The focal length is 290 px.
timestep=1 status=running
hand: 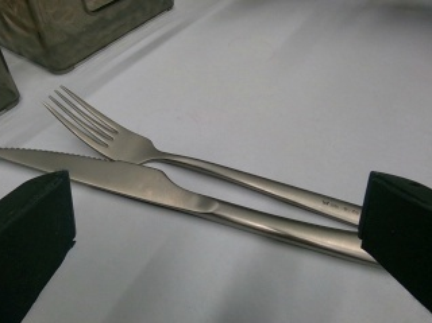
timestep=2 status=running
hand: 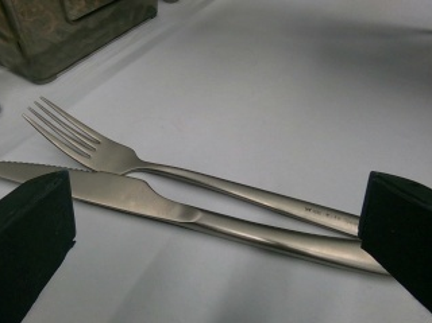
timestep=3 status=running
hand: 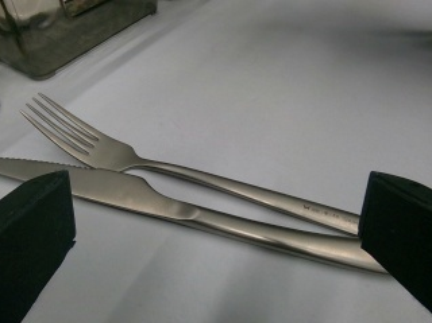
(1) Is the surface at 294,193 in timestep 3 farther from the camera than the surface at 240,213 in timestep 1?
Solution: Yes
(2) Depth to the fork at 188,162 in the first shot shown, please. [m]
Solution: 0.165 m
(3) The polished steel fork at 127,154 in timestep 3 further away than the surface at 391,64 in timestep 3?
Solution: No
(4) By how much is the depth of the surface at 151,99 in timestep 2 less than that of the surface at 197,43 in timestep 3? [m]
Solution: 0.054 m
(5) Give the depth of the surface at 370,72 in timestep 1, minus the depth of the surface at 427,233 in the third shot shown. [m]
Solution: 0.188 m
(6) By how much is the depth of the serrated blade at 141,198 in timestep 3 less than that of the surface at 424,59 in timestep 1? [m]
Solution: 0.132 m
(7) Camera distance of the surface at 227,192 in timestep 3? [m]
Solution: 0.159 m
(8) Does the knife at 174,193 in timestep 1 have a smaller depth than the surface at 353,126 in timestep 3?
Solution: Yes
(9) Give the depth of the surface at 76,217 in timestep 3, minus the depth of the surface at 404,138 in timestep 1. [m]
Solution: -0.069 m
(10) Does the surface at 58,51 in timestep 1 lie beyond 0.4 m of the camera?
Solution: No
